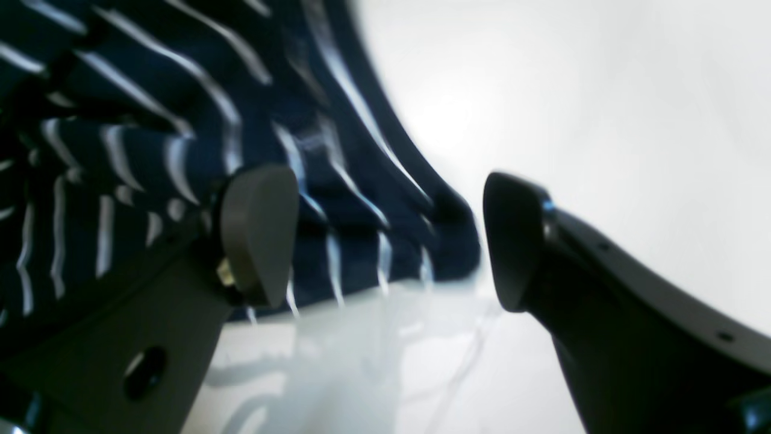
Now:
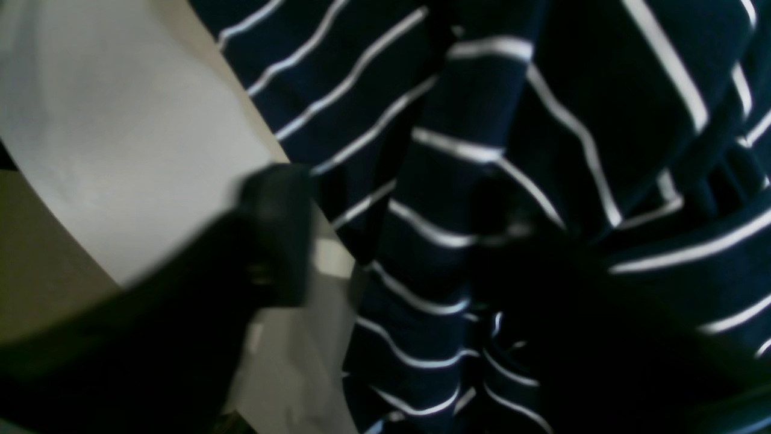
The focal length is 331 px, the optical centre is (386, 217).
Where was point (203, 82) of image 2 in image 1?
out of view
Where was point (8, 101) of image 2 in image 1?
out of view
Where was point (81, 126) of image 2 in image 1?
out of view
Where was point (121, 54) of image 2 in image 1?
out of view
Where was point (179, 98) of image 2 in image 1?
out of view
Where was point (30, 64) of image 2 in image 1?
out of view
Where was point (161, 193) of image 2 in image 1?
out of view
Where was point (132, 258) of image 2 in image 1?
out of view
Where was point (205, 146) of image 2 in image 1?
out of view
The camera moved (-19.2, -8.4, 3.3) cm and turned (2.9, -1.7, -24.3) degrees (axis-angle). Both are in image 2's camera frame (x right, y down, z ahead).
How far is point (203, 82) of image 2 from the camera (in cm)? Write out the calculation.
Same point in image 1: out of view, so can't triangulate
Estimated depth ≈ 17.2 cm
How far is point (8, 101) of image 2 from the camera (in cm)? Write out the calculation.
Same point in image 1: out of view, so can't triangulate
Estimated depth ≈ 18.6 cm
